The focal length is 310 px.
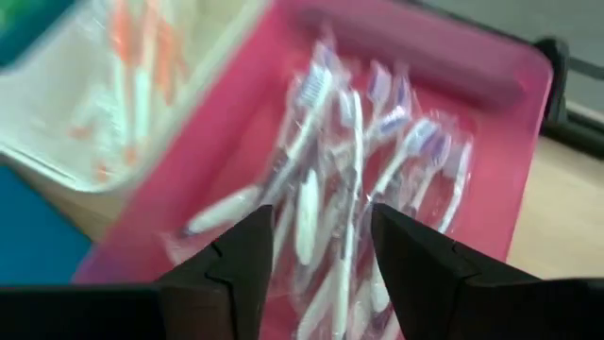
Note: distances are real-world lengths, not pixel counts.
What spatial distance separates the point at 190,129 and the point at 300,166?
7.2cm

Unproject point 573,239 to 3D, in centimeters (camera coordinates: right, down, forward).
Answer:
(19.2, 5.1, 21.5)

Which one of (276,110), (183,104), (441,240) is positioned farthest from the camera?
(276,110)

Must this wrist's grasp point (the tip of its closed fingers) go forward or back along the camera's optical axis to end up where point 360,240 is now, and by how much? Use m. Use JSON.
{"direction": "forward", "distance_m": 0.085}

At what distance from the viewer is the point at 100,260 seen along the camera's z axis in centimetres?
15.6

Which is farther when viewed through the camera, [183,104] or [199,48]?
[199,48]

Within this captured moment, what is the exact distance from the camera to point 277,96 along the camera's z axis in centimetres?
25.6

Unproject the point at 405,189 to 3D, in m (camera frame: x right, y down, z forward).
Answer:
(0.072, 0.015, 0.211)

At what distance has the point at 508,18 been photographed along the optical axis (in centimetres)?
28.8

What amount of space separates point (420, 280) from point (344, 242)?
4.47 inches

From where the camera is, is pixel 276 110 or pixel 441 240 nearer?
pixel 441 240

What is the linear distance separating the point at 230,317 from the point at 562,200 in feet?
0.87

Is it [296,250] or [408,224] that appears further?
[296,250]

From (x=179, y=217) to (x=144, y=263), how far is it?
0.04m

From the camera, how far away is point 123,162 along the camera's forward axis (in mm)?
175

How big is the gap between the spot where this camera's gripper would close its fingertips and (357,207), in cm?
9.1

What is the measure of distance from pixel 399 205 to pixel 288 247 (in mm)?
79

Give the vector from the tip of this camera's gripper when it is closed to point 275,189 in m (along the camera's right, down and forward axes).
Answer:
(-0.027, -0.005, 0.088)

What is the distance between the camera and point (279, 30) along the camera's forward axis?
232 millimetres

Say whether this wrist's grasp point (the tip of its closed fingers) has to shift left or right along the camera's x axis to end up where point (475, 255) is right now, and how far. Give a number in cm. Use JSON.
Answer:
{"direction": "right", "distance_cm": 2.9}

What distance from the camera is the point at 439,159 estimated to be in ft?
0.71

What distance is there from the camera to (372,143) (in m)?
0.22

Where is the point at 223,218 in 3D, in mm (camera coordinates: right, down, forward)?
(-49, 33, 198)

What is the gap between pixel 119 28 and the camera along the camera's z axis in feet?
0.62

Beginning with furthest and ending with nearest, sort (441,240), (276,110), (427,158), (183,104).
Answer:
1. (276,110)
2. (427,158)
3. (183,104)
4. (441,240)

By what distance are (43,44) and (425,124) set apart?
0.893 ft

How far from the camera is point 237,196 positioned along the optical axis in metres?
0.20
